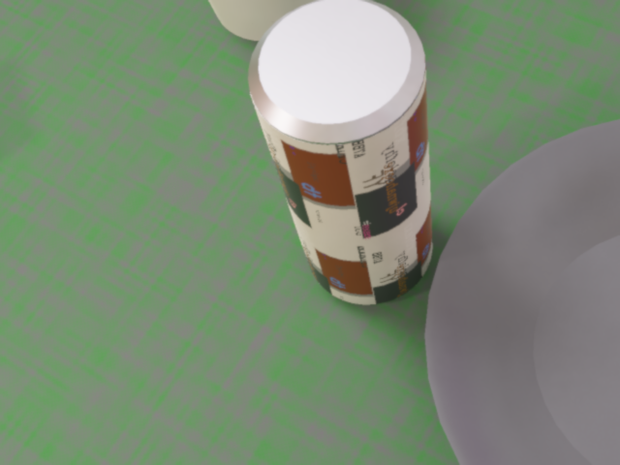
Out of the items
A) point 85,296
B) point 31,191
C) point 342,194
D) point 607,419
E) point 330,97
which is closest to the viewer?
point 330,97

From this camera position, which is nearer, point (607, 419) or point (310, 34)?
point (310, 34)

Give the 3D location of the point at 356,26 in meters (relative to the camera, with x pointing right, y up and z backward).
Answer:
(0.014, 0.061, -0.266)

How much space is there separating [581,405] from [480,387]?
0.130ft

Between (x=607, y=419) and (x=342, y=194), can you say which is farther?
(x=607, y=419)

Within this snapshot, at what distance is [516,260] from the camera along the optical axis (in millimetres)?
358

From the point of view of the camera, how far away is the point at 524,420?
1.091 feet

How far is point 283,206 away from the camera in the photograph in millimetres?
397

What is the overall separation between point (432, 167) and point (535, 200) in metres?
0.05

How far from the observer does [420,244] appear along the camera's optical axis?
341 millimetres

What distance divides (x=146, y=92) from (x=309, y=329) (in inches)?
5.89

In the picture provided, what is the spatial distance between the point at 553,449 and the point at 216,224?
170 mm

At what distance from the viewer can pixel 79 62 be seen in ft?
1.47

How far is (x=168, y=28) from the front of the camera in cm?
45.1

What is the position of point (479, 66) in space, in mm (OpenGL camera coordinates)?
(79, 77, -415)

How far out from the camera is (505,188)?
360 millimetres

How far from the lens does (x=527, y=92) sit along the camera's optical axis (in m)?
0.41

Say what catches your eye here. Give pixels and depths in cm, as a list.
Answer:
- can (350, 142): 25.5 cm
